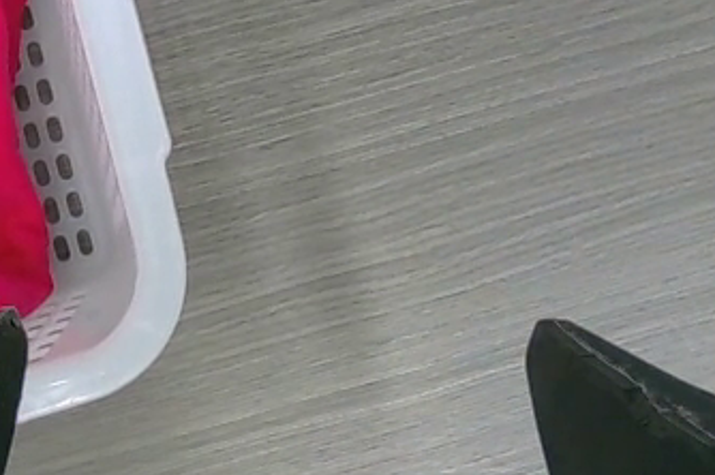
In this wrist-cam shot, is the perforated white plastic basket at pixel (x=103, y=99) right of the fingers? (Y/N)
N.
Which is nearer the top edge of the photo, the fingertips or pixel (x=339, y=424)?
The fingertips.
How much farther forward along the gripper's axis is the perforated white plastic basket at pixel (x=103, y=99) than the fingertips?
About 10.2 centimetres.
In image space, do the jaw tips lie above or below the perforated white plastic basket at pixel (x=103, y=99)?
Below.
